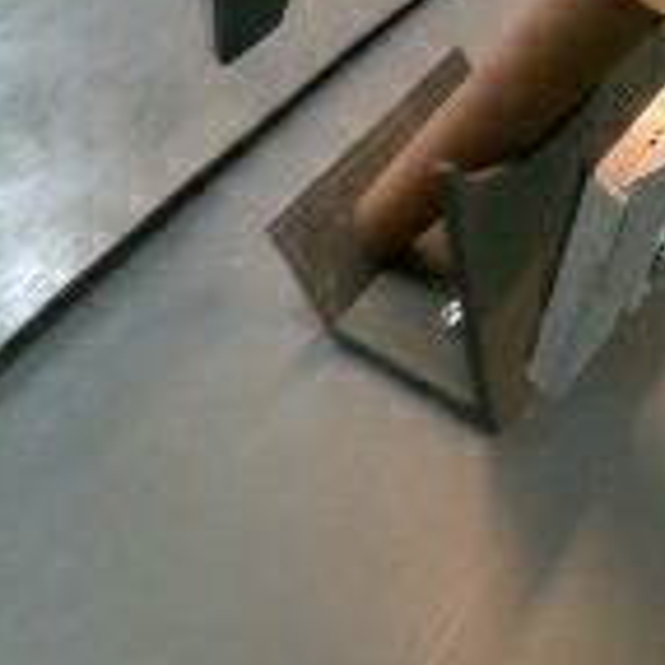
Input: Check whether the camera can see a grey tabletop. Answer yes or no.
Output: Yes.
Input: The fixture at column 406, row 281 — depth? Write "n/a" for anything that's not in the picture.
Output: 29.0 centimeters.
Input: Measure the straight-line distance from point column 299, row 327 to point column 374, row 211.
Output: 4.9 centimeters.
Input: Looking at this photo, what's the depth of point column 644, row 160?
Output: 10.0 centimeters.
